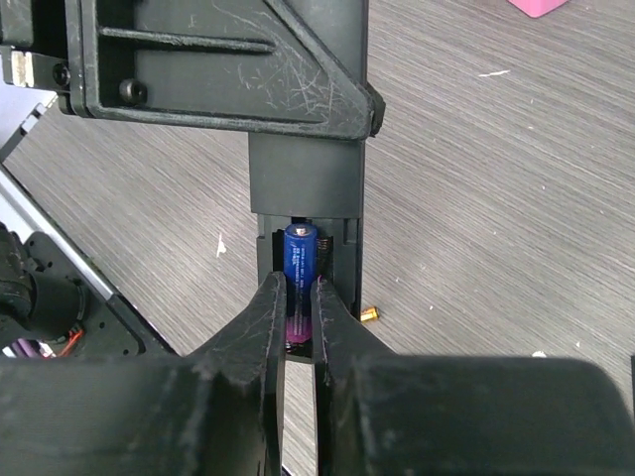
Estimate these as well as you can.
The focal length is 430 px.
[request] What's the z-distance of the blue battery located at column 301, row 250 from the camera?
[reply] Roughly 13.8 centimetres from the viewpoint.
